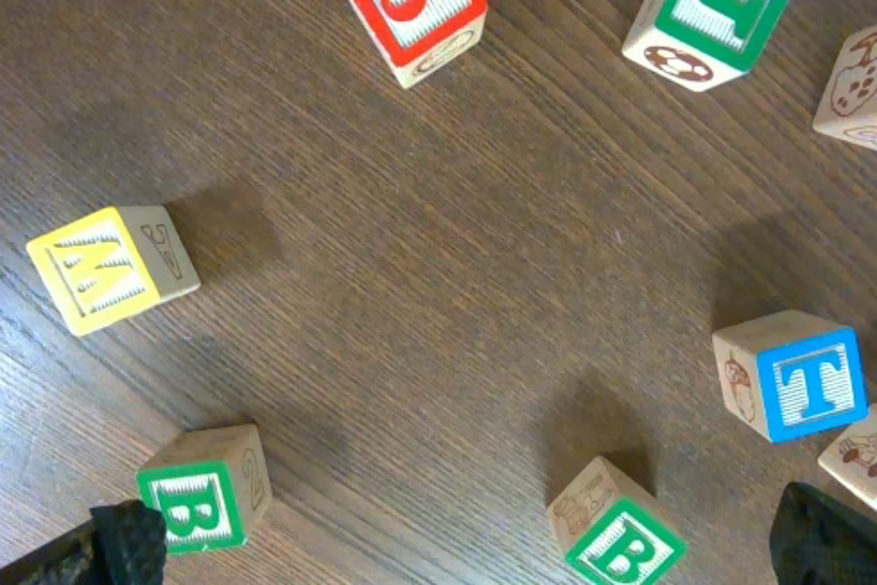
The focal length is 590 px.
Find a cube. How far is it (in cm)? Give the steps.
Location: (113, 262)
Opposite edges: (92, 216), (134, 313)
Size in pixels = √((134 − 92)² + (313 − 216)²) = 106 px
Actual size ≈ 3.0 cm
Depth = focal length × actual size / size in pixels = 590 × 3.0 / 106 = 16.7 cm
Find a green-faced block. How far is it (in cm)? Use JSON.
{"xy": [205, 483], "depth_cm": 18.1}
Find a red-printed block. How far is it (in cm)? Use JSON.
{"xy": [424, 29], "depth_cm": 15.5}
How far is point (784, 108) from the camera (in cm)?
18.9
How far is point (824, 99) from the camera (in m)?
0.18
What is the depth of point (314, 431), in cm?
21.0
